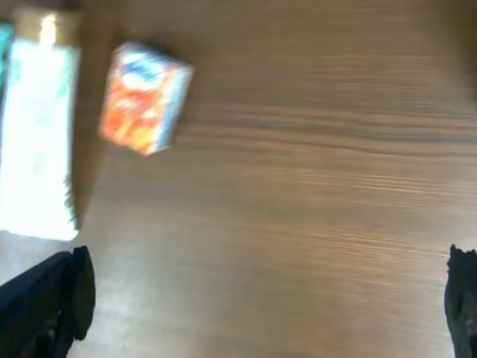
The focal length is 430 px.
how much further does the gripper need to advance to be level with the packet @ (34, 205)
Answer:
24.1 centimeters.
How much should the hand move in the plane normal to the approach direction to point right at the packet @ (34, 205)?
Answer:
Left by 20.0 centimeters / down by 15.2 centimeters.
